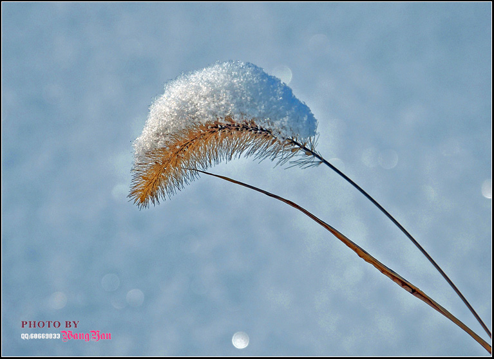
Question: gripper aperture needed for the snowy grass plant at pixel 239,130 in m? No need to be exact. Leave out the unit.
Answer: 0.06

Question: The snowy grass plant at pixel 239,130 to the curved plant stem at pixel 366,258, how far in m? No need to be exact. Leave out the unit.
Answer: 0.06

